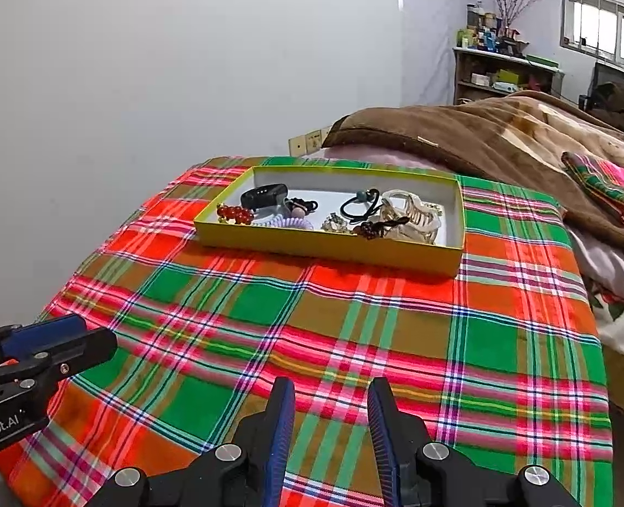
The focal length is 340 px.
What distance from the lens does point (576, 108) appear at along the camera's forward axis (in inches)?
46.69

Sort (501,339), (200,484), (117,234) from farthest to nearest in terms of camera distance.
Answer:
(117,234)
(501,339)
(200,484)

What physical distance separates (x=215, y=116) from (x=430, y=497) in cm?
116.9

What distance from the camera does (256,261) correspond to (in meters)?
0.334

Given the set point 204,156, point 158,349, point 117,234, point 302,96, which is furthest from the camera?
point 302,96

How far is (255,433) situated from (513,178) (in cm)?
62.8

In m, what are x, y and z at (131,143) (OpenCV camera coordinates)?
(-0.533, -0.344, 0.867)

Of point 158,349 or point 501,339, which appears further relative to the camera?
point 158,349

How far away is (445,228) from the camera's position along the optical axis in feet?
1.151

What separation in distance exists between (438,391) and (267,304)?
157mm

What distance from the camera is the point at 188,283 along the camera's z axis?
1.053 ft

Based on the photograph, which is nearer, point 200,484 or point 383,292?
point 200,484

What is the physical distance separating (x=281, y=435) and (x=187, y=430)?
144mm

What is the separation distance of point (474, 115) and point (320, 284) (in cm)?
64.3

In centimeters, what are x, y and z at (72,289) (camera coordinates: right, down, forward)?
(-29.4, 3.2, 33.6)

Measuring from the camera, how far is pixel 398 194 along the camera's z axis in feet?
1.167

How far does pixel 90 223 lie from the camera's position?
0.852 meters

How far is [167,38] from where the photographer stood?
0.796m

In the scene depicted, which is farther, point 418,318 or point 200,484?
point 418,318

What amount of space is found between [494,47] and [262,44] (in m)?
1.698

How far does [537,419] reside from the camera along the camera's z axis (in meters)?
0.169

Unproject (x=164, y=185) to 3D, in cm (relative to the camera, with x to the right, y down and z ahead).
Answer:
(-47.4, -23.0, 100.5)

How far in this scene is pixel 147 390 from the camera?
221 mm
